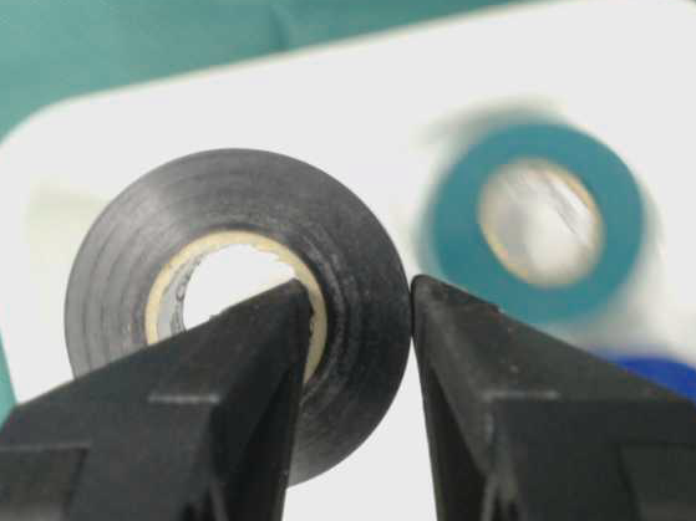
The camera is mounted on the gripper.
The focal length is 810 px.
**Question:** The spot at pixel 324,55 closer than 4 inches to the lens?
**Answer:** No.

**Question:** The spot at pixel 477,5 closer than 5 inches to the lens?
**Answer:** No.

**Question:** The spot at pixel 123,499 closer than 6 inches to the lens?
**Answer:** Yes.

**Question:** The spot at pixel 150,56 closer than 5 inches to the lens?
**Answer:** No.

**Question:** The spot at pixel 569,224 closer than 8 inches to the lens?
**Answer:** No.

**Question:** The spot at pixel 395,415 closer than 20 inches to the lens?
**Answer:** Yes.

